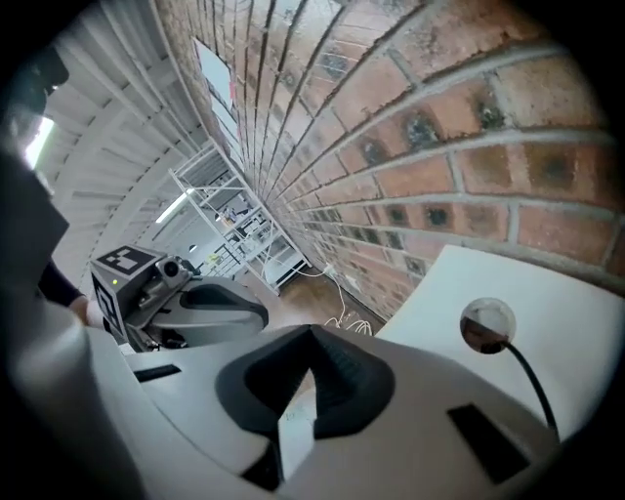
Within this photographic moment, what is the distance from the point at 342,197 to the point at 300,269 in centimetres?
167.5

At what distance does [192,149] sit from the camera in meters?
1.823

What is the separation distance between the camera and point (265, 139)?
422 millimetres

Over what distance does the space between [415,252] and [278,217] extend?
1.348 meters

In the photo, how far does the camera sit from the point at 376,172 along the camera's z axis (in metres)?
0.207

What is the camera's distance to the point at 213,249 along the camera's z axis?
13.064 ft

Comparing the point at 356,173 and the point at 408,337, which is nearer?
the point at 408,337

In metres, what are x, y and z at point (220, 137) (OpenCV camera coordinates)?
(-0.825, -1.007, 1.029)

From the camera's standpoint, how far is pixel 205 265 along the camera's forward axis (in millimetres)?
3768

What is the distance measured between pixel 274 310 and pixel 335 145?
180.0 cm

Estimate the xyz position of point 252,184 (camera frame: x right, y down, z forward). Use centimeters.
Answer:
(-58.4, -63.7, 135.0)

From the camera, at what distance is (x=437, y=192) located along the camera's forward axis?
5.74 inches

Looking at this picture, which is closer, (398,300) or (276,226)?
(398,300)

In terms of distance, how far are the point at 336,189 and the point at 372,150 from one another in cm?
15.5

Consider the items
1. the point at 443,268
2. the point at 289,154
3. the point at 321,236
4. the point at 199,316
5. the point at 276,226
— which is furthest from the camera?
the point at 276,226

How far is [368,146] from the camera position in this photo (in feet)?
0.600

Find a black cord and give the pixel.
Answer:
[529,376]

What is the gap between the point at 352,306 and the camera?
1.148 m
